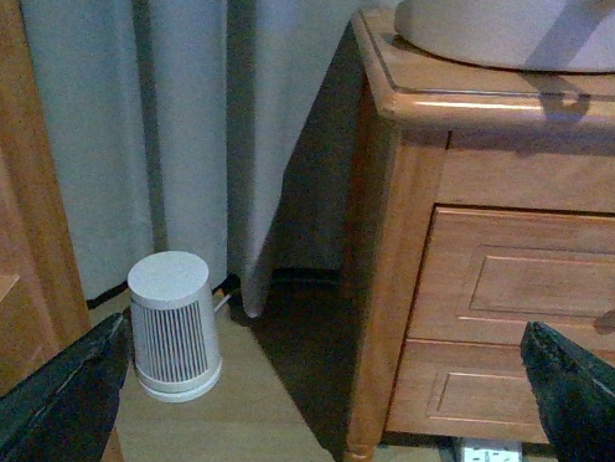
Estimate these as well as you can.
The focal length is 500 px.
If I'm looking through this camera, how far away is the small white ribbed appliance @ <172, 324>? 674 mm
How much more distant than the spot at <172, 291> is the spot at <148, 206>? 154 mm
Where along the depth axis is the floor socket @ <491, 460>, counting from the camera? 639 mm
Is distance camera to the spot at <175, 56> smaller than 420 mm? no
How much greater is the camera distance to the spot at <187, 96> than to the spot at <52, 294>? 340 mm
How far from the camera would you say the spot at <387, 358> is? 508 mm
